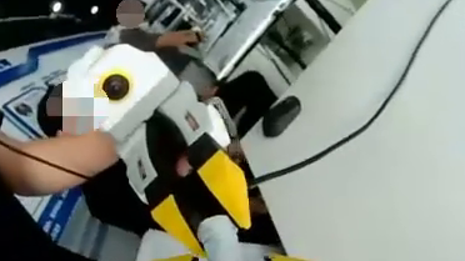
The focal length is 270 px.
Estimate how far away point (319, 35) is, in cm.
194.3
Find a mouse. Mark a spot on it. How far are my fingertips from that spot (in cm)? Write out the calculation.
Where the fingertips would meet: at (228, 250), depth ≈ 12.5 cm
Mouse: at (279, 118), depth ≈ 49.7 cm
Forward = object depth - fingertip depth = 49.7 - 12.5 = 37.2 cm
Right of the fingertips ≈ 10.9 cm
Down from the fingertips ≈ -8.4 cm
Total distance = √(forward² + right² + down²) = √(37.2² + 10.9² + (-8.4)²) = 39.7 cm
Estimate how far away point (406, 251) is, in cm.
18.8
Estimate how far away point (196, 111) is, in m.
0.199
